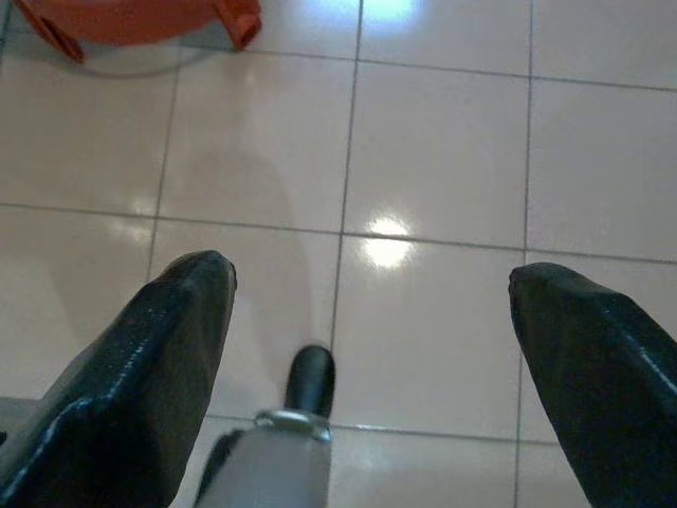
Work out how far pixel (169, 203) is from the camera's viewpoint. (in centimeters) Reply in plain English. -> Pixel (169, 203) is at a depth of 68.0 centimeters.
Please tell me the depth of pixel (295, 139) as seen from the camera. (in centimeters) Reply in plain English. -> In this image, the depth of pixel (295, 139) is roughly 70.2 centimeters.
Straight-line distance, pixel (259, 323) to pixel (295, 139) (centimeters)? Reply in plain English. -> The segment joining pixel (259, 323) and pixel (295, 139) has a length of 30.0 centimeters.
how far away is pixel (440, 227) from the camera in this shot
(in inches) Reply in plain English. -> Pixel (440, 227) lies at roughly 27.2 inches from the camera.
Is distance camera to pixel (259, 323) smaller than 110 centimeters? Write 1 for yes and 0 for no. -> 1
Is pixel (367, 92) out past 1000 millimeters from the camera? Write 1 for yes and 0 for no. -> 0
